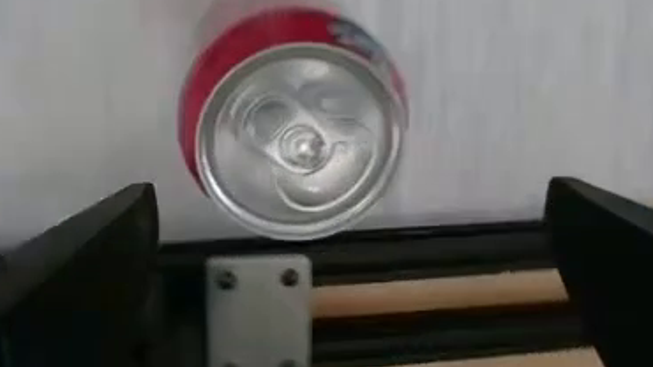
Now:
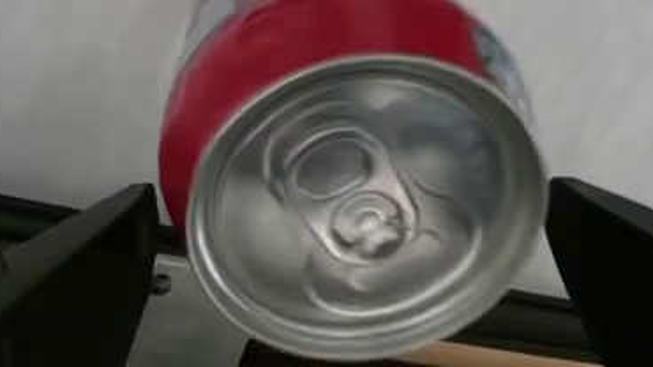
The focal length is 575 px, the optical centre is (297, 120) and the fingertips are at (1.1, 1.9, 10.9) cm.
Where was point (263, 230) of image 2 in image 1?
[247, 168]
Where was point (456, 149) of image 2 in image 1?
[342, 91]
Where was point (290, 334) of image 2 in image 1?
[284, 233]
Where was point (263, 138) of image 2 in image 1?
[227, 113]
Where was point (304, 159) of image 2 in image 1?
[253, 119]
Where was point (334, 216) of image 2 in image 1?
[280, 146]
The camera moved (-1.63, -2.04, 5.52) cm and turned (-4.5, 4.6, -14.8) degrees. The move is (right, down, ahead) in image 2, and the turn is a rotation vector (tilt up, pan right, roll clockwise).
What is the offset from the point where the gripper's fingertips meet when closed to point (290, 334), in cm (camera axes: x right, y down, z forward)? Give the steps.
Match in image 1: (284, 233)
Lens distortion: small
Corrected for the turn = (284, 233) rotated by (4.5, -4.6, 14.8) degrees = (216, 175)
Parallax in y = 175 - 334 = -159 px
Pixels from centre = 175 - 120 = 55 px
Depth = (focal length · move down - pixels from centre · move ahead) / parallax = (575 · (-2.04) - 55 · 5.52) / (-159) = (-1173 - 303.6) / (-159) = -1476.6 / (-159) = 9.3 cm
Right of the camera = (x - centre x) · depth / focal length = (290 - 297) · 9.3 / 575 = -0.1 cm
Down from the camera = (y - centre y) · depth / focal length = (334 - 120) · 9.3 / 575 = 3.5 cm
From the fingertips = (right, down, depth) - fingertips = (-0.1, 3.5, 9.3) - (1.1, 1.9, 10.9) = (-1.2, 1.6, -1.6) cm
Between the fingers? yes
